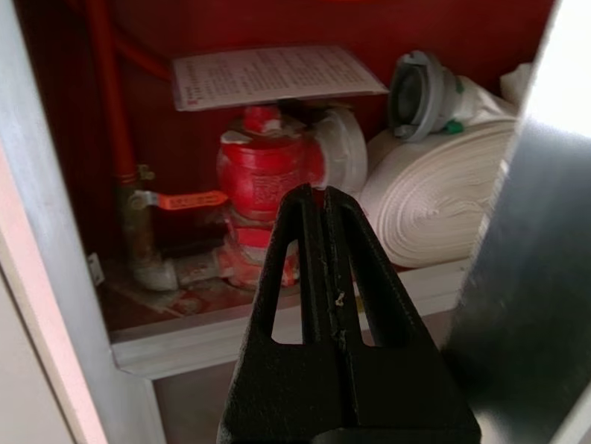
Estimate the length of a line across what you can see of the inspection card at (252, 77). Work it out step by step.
Real size ≈ 20.5 cm
Opposite edges: (171, 85), (367, 67)
Size in pixels = √((367 − 171)² + (85 − 67)²) = 197 px
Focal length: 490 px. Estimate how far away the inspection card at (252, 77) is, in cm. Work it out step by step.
Distance from the camera = focal length × real size ÷ size in pixels = 490 × 20.5 ÷ 197 = 51.0 cm
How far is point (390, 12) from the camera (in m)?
0.603
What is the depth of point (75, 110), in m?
0.549
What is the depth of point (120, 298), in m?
0.624
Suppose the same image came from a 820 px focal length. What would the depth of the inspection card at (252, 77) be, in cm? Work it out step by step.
Distance from the camera = focal length × real size ÷ size in pixels = 820 × 20.5 ÷ 197 = 85.3 cm
